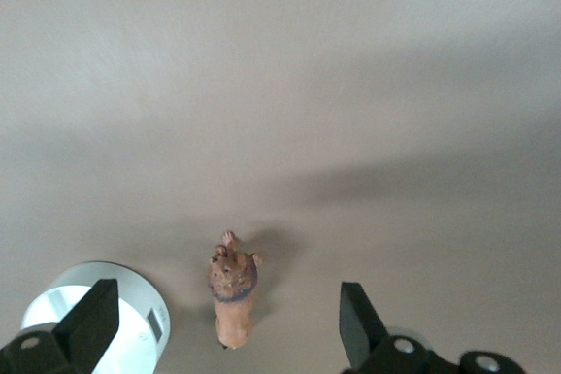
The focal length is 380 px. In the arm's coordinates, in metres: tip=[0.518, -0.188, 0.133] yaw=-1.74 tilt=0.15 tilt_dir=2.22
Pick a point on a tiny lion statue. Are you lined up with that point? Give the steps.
Tiny lion statue: pixel (232, 268)
Spot straight below the gripper: (258, 203)
Offset right in the picture ≈ -0.011 m
Offset up in the picture ≈ -0.023 m
Picture right, in the arm's axes = (cos(yaw), sin(yaw)) = (cos(-1.74), sin(-1.74)) = (-0.168, -0.986)
Picture up, in the arm's axes = (-sin(yaw), cos(yaw)) = (0.986, -0.168)
Move = offset right * picture right + offset up * picture up = -0.011 * (-0.168, -0.986) + (-0.023) * (0.986, -0.168) = (-0.021, 0.015) m
Target = tip + move = (0.518, -0.188) + (-0.021, 0.015) = (0.497, -0.173) m
Distance to move = sqrt((-0.021)^2 + 0.015^2) = 0.026 m
Lined up (within 0.02 m)? 0.026 >= 0.02, so no
